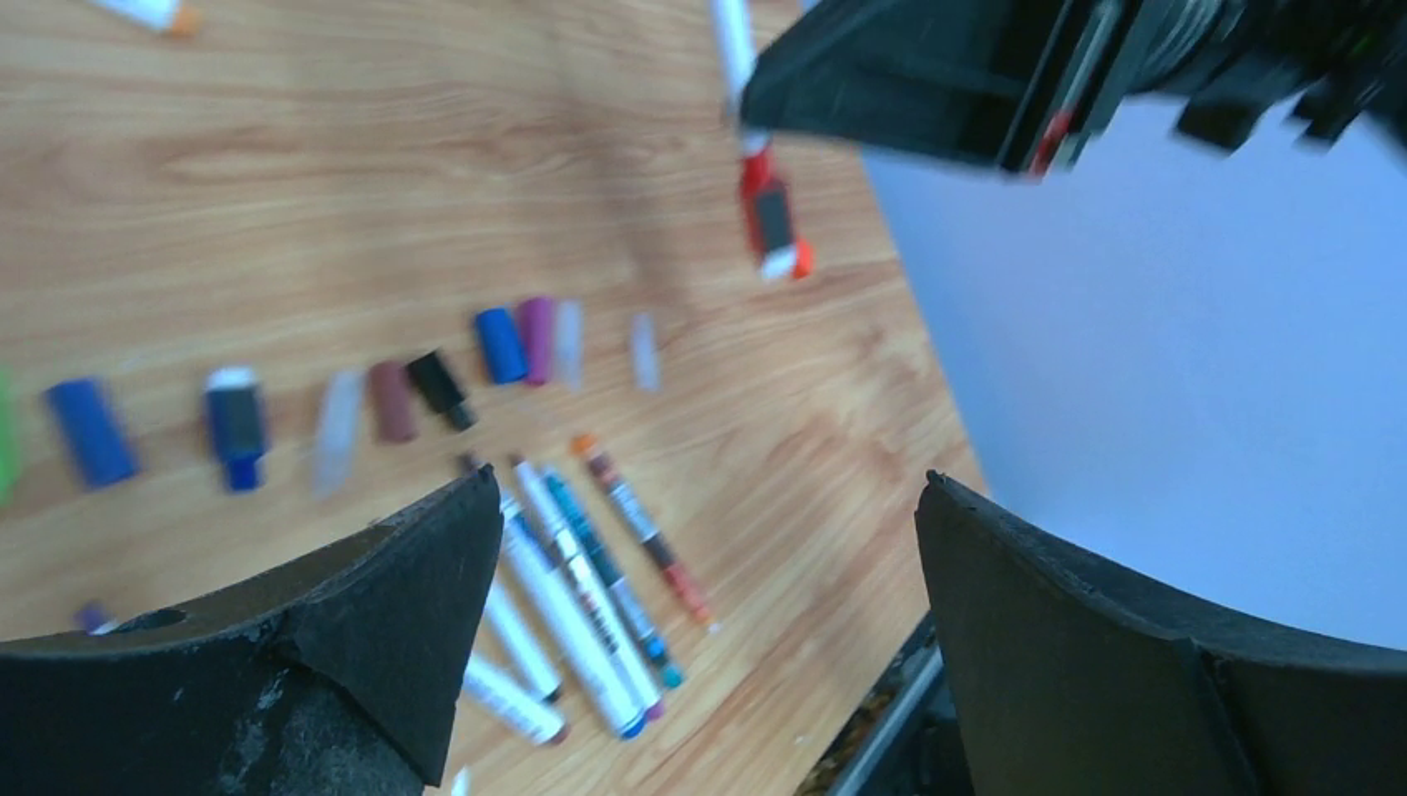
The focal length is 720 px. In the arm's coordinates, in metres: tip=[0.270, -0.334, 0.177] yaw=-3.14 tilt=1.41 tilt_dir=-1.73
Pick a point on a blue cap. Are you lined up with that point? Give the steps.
Blue cap: pixel (105, 460)
Where the gripper would land if it went straight down: (376, 594)
Offset right in the image: about -0.087 m
Offset up in the image: about 0.022 m
Image right, in the arm's axes = (cos(yaw), sin(yaw)) = (cos(-3.14), sin(-3.14)) = (-1.000, -0.002)
Image up, in the arm's axes = (-sin(yaw), cos(yaw)) = (0.002, -1.000)
Move = offset right * image right + offset up * image up = -0.087 * (-1.000, -0.002) + 0.022 * (0.002, -1.000) = (0.087, -0.022) m
New position = tip + move = (0.270, -0.334) + (0.087, -0.022) = (0.357, -0.356) m
Distance to move = sqrt(0.087^2 + (-0.022)^2) = 0.090 m
Lined up (within 0.02 m)? 0.090 >= 0.02, so no
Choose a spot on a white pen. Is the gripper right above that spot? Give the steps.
White pen: pixel (540, 675)
Where the gripper would land if it went straight down: (376, 594)
Offset right in the image: about 0.067 m
Offset up in the image: about -0.023 m
Image right, in the arm's axes = (cos(yaw), sin(yaw)) = (cos(-3.14), sin(-3.14)) = (-1.000, -0.002)
Image up, in the arm's axes = (-sin(yaw), cos(yaw)) = (0.002, -1.000)
Move = offset right * image right + offset up * image up = 0.067 * (-1.000, -0.002) + (-0.023) * (0.002, -1.000) = (-0.067, 0.023) m
New position = tip + move = (0.270, -0.334) + (-0.067, 0.023) = (0.203, -0.311) m
Distance to move = sqrt((-0.067)^2 + 0.023^2) = 0.071 m
Lined up (within 0.02 m)? 0.071 >= 0.02, so no
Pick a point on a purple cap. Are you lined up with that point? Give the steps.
Purple cap: pixel (540, 307)
Where the gripper would land if it went straight down: (376, 594)
Offset right in the image: about 0.039 m
Offset up in the image: about 0.133 m
Image right, in the arm's axes = (cos(yaw), sin(yaw)) = (cos(-3.14), sin(-3.14)) = (-1.000, -0.002)
Image up, in the arm's axes = (-sin(yaw), cos(yaw)) = (0.002, -1.000)
Move = offset right * image right + offset up * image up = 0.039 * (-1.000, -0.002) + 0.133 * (0.002, -1.000) = (-0.039, -0.133) m
New position = tip + move = (0.270, -0.334) + (-0.039, -0.133) = (0.231, -0.467) m
Distance to move = sqrt((-0.039)^2 + (-0.133)^2) = 0.139 m
Lined up (within 0.02 m)? 0.139 >= 0.02, so no
